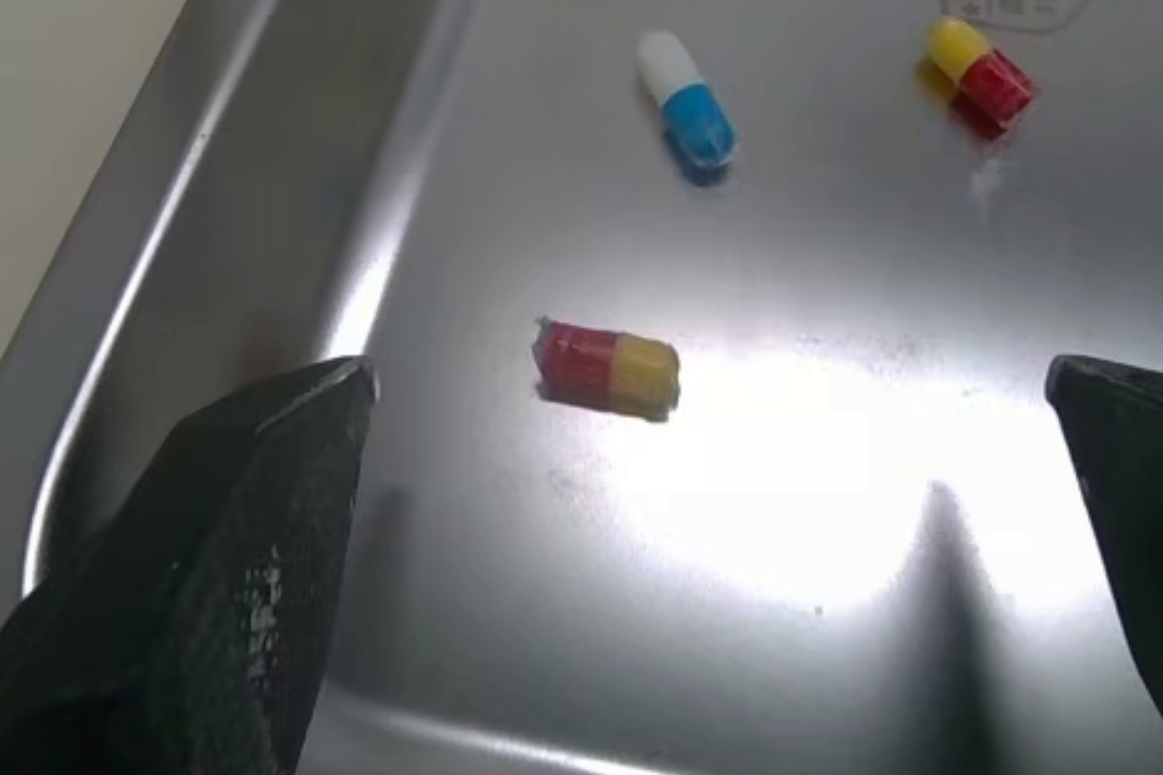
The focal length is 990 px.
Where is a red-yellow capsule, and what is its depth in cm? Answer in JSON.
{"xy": [607, 366], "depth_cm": 12.7}
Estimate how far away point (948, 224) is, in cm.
13.9
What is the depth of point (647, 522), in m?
0.120
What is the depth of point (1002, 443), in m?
0.123
